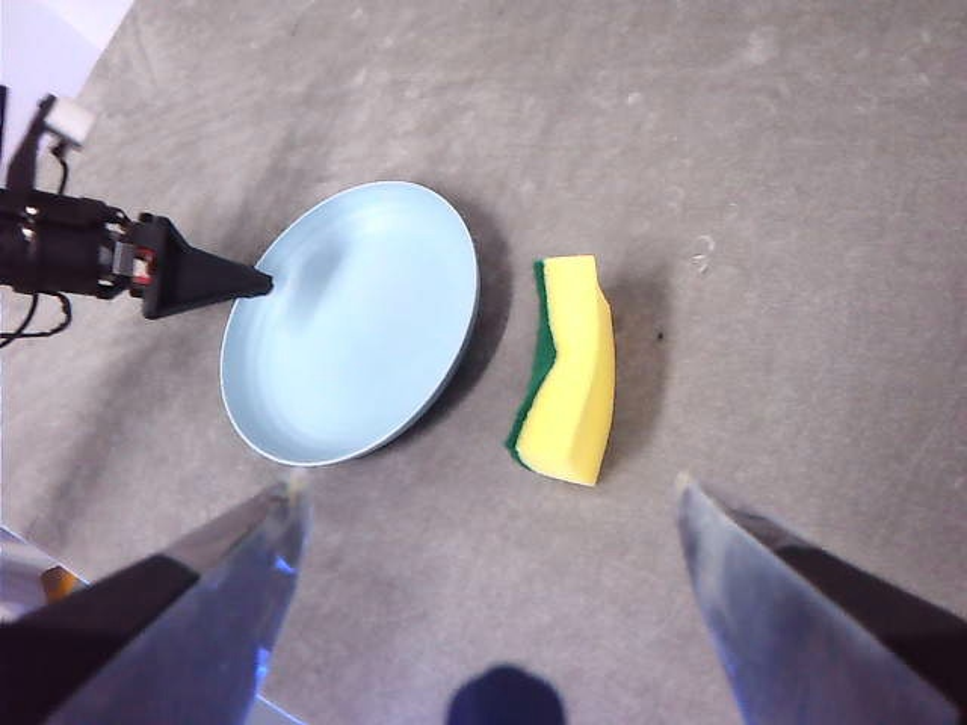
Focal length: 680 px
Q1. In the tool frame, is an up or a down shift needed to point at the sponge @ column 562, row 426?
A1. Move down.

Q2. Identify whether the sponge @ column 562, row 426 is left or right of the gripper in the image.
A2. Right, as far as I can tell.

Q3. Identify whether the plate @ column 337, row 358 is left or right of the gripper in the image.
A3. Left, as far as I can tell.

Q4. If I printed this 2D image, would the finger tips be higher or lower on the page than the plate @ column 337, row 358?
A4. The finger tips are lower in the 2D image.

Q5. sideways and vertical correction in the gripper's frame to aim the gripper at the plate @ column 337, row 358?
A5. You'd move 105 millimeters to the left and 91 millimeters down.

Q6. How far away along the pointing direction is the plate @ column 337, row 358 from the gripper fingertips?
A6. Roughly 310 millimeters.

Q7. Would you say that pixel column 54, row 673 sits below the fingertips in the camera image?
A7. Yes.

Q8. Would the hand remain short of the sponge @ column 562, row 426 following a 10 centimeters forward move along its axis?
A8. Yes

